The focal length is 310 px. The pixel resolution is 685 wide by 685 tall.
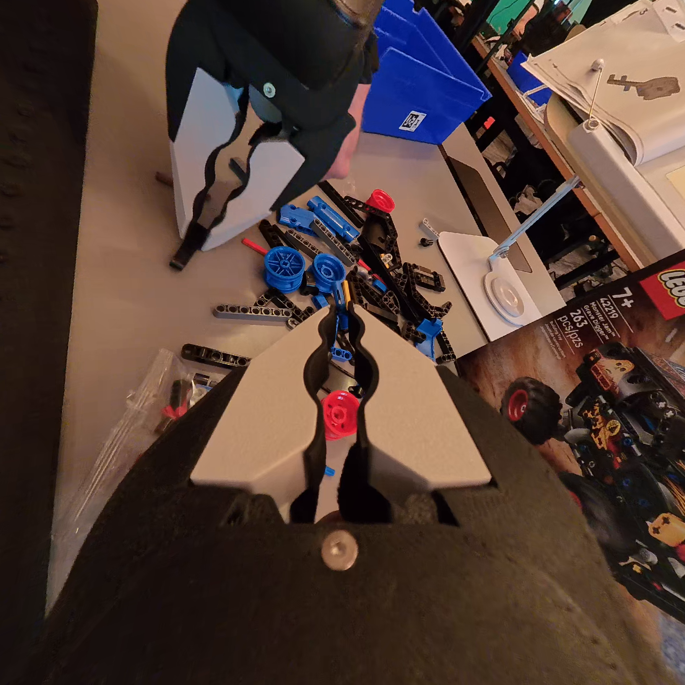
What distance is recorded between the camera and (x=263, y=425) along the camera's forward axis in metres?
0.075

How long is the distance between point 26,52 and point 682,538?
1.744ft

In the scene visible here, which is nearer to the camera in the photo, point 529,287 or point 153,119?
point 153,119

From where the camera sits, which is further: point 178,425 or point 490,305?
point 490,305

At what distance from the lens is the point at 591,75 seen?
1.038 ft

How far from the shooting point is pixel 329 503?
0.651 feet

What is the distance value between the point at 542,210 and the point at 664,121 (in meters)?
0.116

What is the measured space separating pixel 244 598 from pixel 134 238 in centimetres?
23.1

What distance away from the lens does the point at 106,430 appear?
0.157 metres

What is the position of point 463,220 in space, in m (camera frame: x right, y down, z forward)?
(0.192, -0.195, 0.488)

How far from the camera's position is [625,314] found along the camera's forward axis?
213 mm

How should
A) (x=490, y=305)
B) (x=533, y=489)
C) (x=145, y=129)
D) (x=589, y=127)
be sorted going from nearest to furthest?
1. (x=533, y=489)
2. (x=145, y=129)
3. (x=589, y=127)
4. (x=490, y=305)

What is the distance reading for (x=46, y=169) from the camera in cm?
17.8

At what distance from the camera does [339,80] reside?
152 millimetres

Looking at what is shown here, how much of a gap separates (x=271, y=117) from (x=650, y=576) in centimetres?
39.0

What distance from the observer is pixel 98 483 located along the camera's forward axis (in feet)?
0.481

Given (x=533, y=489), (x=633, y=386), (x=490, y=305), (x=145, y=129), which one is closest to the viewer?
(x=533, y=489)

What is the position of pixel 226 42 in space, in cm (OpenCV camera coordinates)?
(-5.4, -14.0, 14.2)

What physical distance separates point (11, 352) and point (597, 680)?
0.207 metres

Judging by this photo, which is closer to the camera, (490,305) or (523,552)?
(523,552)

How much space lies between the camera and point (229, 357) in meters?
0.198

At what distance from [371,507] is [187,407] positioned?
5.11 inches

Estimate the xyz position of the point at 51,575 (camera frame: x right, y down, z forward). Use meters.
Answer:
(-0.120, 0.096, 0.129)
